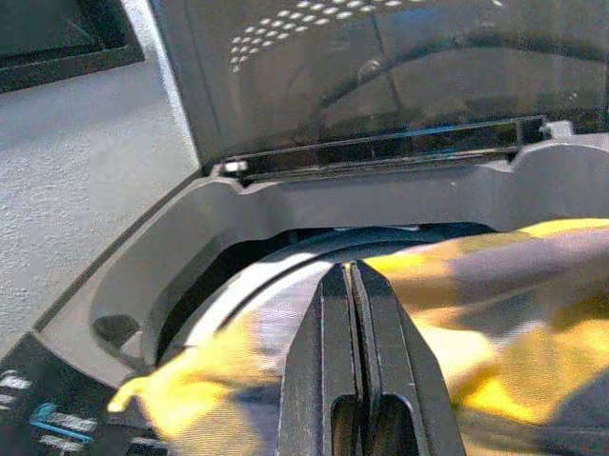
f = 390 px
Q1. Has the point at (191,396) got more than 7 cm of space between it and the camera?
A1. yes

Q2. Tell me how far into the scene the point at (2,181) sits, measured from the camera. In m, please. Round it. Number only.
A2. 0.40

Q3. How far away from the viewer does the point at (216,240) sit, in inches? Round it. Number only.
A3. 19

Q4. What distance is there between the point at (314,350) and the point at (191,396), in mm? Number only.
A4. 51

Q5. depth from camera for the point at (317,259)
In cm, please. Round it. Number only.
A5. 46

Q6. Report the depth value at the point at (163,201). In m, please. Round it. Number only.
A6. 0.45

